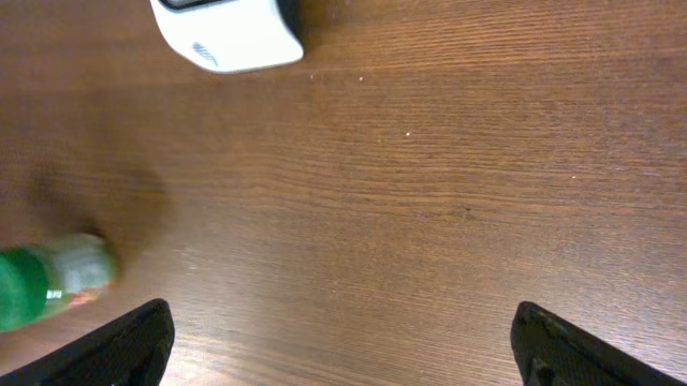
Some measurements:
If the green lid were pushed to the right in the image, would it end up nearer the photo's centre?
A: yes
B: no
A
If the robot shifts sideways to the camera's right, does it go away from or toward the green lid?
A: away from
B: toward
A
Sideways bump of the green-lidded jar with the gripper: trailing edge is right or left, camera view?
A: left
B: right
B
